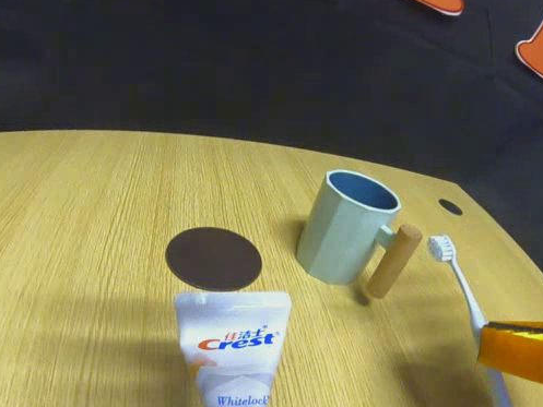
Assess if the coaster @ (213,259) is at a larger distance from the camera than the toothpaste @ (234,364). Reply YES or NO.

YES.

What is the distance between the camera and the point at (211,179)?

About 46.6 centimetres.

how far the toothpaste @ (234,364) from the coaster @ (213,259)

About 21.8 centimetres.

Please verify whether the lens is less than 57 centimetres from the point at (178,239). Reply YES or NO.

YES.

